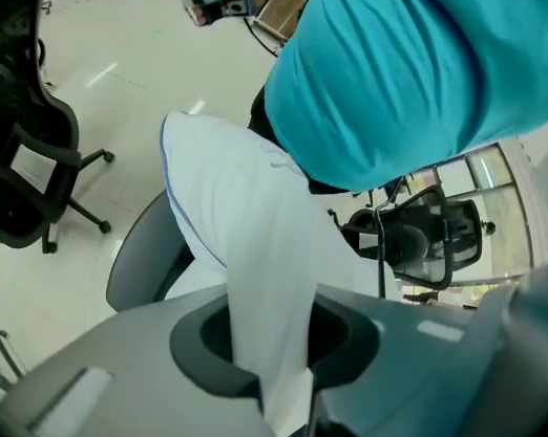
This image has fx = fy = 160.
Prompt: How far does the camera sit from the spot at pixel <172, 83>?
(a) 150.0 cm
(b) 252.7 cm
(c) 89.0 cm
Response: c

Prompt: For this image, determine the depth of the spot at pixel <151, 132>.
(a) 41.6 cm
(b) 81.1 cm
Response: b

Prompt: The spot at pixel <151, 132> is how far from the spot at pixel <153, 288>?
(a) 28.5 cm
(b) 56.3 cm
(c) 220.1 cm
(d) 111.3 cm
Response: d

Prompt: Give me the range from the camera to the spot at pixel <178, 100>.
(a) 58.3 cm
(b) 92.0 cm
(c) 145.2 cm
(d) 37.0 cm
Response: b

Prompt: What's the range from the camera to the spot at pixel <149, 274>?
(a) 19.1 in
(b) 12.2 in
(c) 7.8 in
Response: c

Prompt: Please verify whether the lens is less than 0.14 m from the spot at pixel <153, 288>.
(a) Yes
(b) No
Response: b

